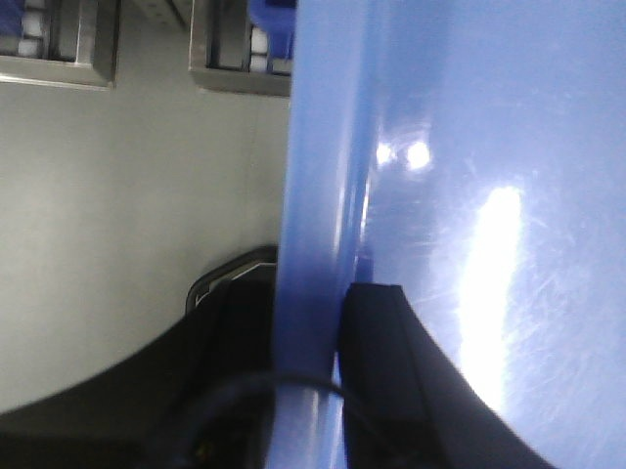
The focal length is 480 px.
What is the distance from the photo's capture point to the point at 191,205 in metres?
0.982

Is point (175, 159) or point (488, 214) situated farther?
point (175, 159)

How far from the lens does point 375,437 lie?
0.069m

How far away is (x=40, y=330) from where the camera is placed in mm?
980

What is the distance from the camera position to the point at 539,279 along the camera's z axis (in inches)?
6.55

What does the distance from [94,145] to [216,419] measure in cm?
103.1

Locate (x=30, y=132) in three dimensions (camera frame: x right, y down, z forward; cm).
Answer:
(-56.8, -17.0, 101.6)

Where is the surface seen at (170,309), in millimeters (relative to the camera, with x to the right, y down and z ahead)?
(-286, 209, 1051)

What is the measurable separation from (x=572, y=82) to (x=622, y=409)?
117mm

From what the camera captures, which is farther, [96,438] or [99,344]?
[99,344]

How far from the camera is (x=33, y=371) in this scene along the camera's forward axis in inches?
39.15

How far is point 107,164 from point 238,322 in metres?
0.987

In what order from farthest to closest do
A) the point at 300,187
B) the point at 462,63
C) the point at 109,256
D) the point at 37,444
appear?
the point at 109,256 → the point at 462,63 → the point at 300,187 → the point at 37,444

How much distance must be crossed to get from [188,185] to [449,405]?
0.951 m

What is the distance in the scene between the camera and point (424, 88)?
0.155 meters

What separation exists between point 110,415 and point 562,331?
0.526 feet

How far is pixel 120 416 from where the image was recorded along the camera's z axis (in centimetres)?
6.0

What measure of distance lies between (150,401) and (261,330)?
3.3 centimetres

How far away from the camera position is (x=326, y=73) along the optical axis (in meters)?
0.109

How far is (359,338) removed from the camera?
9.2 cm

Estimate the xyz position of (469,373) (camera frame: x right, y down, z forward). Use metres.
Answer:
(0.057, 0.055, 0.164)

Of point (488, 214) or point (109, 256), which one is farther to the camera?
point (109, 256)

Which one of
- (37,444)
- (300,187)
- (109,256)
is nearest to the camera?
(37,444)
